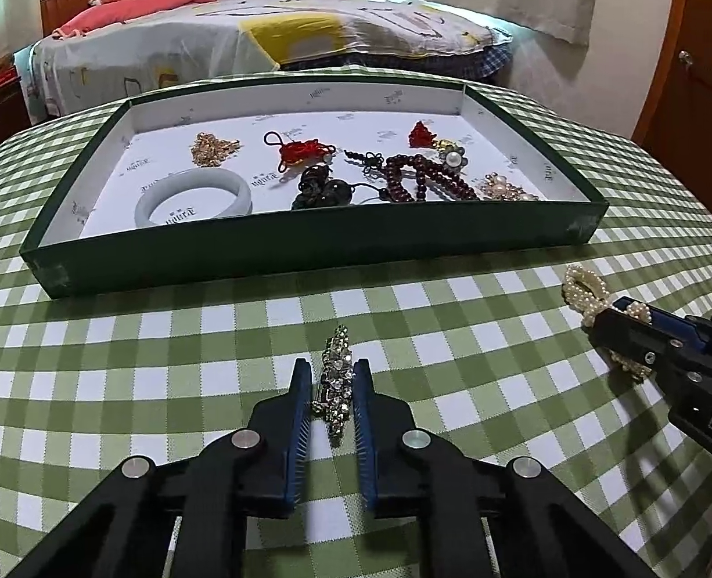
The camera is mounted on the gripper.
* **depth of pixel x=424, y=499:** 62 mm.
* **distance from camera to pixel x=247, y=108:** 282 mm.
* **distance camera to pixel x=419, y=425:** 122 mm.
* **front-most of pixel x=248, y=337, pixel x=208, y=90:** Pixel x=248, y=337.
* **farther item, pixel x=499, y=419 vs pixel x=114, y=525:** Pixel x=499, y=419.
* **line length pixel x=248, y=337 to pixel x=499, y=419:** 105 mm.
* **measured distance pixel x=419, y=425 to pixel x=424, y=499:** 61 mm.
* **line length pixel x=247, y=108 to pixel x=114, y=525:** 319 mm.
